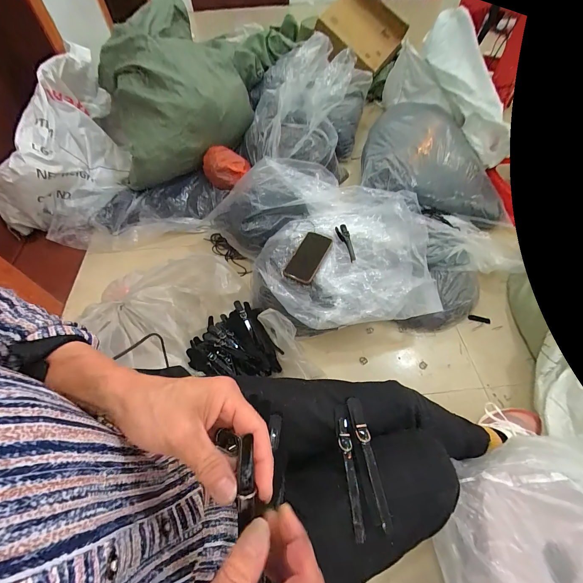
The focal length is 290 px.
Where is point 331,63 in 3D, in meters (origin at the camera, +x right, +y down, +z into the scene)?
(0.160, -0.901, 1.190)

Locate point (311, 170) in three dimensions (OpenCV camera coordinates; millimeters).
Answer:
(74, -436, 1071)

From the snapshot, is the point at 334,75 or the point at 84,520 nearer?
the point at 84,520

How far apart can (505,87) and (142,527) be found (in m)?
2.228

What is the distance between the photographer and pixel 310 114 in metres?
1.177

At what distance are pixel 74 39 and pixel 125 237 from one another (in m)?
0.606

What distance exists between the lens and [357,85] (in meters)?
1.523

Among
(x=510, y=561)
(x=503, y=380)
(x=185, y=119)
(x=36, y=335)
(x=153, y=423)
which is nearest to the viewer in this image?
(x=153, y=423)

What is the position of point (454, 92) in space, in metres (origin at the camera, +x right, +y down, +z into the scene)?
(0.687, -0.830, 1.258)

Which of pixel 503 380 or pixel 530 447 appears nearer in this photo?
pixel 530 447

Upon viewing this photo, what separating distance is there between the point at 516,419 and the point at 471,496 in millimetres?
321

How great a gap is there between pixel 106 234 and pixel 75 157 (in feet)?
0.895

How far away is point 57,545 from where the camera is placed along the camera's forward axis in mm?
131

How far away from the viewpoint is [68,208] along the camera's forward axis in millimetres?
1002

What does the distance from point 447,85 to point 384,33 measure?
1138 mm

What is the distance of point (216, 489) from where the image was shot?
0.592ft

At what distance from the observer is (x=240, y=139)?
3.995 feet

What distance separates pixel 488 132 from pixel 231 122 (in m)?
1.046

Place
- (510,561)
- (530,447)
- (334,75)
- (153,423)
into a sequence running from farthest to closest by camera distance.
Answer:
1. (334,75)
2. (530,447)
3. (510,561)
4. (153,423)

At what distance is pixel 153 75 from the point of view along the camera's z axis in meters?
0.831

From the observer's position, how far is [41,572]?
0.122 m

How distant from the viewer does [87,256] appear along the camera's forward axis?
103.1cm

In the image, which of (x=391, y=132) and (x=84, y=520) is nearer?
(x=84, y=520)
